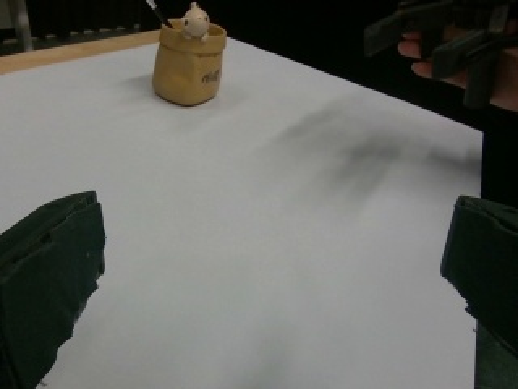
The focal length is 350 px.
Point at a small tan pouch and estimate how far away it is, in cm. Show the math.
Position in the image: (185, 80)
Endpoints: (182, 104), (192, 37)
Apparent span = sqrt((192 - 182)^2 + (104 - 37)^2) = 68 px
Actual span ≈ 7.3 cm
Distance from the camera = focal length * actual span / apparent span = 350 * 7.3 / 68 = 37.6 cm
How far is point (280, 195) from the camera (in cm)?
30.8
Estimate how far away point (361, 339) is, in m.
0.211
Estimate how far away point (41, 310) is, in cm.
6.4
